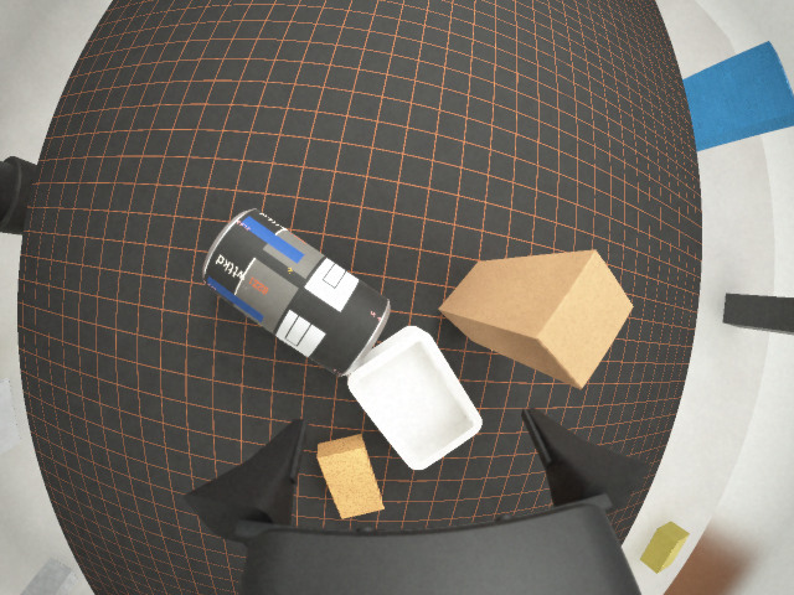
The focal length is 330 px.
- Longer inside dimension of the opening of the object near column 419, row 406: 4 inches
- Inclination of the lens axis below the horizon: 79°
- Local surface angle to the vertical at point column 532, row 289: 0°
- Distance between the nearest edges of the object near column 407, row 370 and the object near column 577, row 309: 1 inch
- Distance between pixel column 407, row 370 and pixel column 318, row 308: 4 inches
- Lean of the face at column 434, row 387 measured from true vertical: 90°
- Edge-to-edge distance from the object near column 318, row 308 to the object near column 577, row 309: 2 inches
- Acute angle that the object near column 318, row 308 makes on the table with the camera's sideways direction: 34°
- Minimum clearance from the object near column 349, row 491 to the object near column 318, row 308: 3 inches
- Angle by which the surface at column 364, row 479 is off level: 0°
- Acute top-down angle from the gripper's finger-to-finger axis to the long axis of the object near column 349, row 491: 79°
